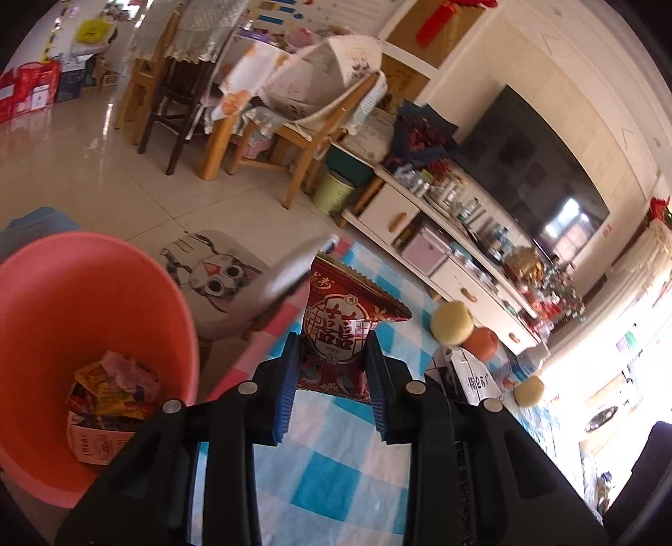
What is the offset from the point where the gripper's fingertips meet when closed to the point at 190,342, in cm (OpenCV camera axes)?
(-9.6, 1.2, 2.2)

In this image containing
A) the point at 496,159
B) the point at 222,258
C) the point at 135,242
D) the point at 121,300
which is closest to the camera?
the point at 121,300

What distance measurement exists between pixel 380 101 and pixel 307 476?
5.986 feet

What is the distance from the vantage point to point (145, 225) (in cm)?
78.8

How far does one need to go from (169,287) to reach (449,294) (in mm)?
1574

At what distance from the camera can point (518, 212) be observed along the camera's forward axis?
1.358m

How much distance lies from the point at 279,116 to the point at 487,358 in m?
1.343

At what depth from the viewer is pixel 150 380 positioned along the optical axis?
7.39 inches

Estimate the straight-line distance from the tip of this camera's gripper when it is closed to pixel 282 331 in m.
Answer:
0.142

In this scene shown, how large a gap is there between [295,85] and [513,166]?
54.56 inches

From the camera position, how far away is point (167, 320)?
16.9 centimetres

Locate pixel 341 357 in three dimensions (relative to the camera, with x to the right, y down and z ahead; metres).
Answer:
(0.004, 0.035, 0.106)

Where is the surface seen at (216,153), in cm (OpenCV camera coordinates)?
(-58.2, -61.1, 110.5)

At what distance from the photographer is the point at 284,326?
266mm

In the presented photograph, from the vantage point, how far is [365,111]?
3.846 ft

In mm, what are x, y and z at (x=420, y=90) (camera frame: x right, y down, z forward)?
(566, -1177, 1269)

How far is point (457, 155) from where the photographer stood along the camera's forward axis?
1.354 m

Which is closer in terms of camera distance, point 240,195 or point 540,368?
point 540,368

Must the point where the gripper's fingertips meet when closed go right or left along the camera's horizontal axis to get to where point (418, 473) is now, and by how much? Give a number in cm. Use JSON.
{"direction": "right", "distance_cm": 2.0}

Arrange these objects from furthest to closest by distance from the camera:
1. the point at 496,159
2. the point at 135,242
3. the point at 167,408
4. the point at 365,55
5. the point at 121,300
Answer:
the point at 496,159 > the point at 365,55 > the point at 135,242 > the point at 121,300 > the point at 167,408

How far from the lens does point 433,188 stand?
139.1 cm

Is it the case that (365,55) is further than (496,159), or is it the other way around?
(496,159)

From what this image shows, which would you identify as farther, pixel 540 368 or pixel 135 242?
pixel 135 242

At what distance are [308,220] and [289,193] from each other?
0.194 meters

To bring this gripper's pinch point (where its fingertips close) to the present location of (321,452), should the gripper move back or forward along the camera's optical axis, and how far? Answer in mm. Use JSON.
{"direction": "forward", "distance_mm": 59}

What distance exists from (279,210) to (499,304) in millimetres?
1472

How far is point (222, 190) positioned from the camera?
121.1cm
